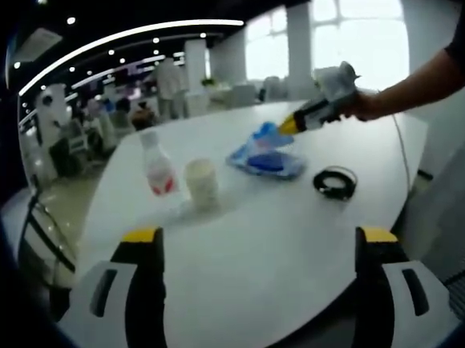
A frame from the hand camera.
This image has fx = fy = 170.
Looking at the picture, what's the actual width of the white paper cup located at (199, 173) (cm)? about 5.5 cm
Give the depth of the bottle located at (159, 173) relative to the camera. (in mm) about 254 mm
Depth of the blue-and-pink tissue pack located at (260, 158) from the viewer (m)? about 0.483 m
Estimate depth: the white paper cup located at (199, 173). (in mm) about 300 mm
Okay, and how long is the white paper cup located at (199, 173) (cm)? about 10.7 cm
